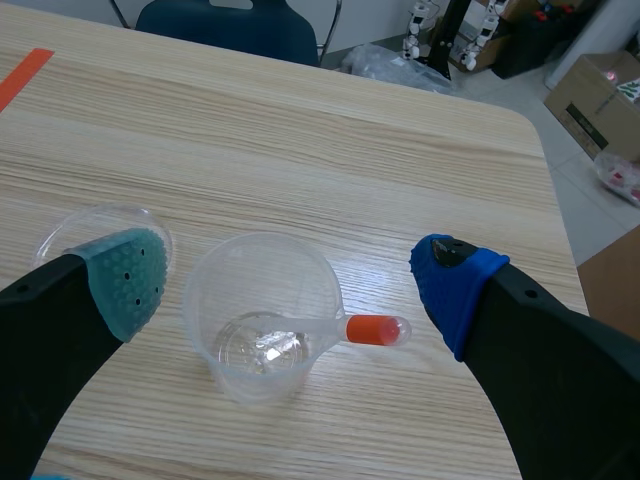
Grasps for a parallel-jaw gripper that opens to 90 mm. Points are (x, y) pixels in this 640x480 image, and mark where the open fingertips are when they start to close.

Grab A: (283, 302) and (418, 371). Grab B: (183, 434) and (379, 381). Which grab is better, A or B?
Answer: A

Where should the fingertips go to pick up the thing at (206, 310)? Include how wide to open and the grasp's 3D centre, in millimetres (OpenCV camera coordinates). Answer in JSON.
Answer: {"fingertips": [[173, 329], [347, 300]], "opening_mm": 88, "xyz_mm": [-31, 39, 199]}

